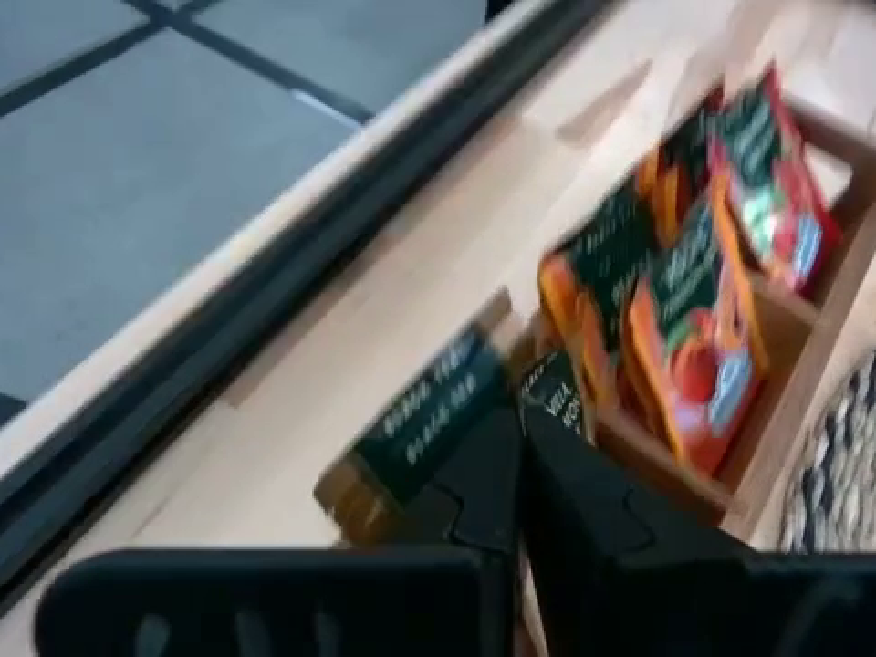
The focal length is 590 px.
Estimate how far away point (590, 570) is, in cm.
6.4
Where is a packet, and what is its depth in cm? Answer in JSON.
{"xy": [789, 230], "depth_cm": 20.5}
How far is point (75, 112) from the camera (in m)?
1.40
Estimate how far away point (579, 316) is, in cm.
15.8
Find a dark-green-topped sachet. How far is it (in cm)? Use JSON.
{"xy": [376, 477], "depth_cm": 12.2}
